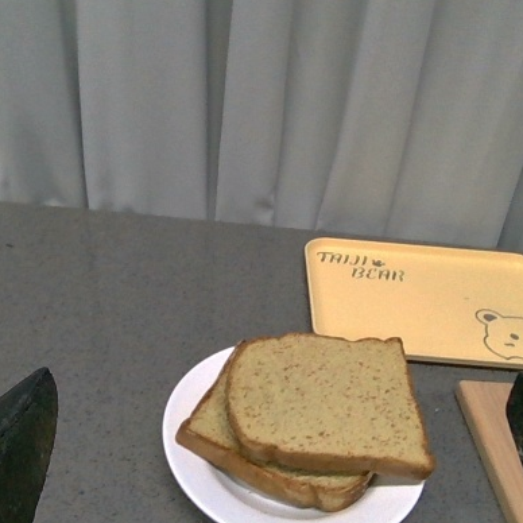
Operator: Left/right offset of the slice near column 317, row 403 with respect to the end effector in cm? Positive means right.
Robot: 5.4
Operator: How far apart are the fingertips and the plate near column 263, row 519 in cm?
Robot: 28.6
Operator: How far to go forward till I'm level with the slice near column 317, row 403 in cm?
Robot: 21.6
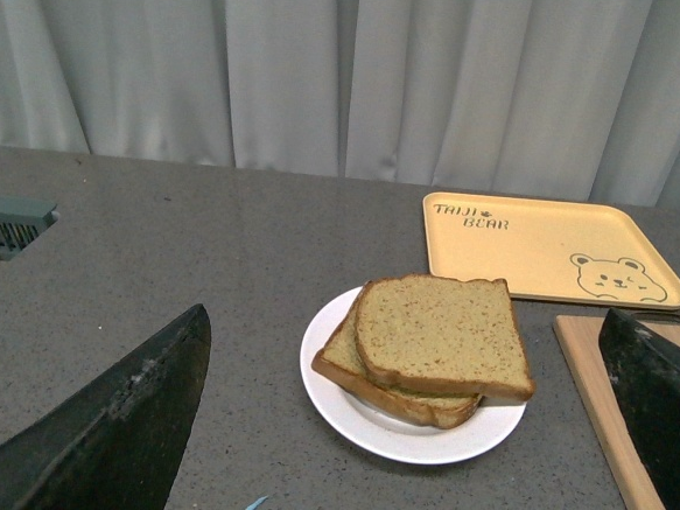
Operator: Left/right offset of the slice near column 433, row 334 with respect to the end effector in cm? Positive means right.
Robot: 5.2
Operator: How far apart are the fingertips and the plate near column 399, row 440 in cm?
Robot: 28.6
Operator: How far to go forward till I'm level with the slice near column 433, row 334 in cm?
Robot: 21.6
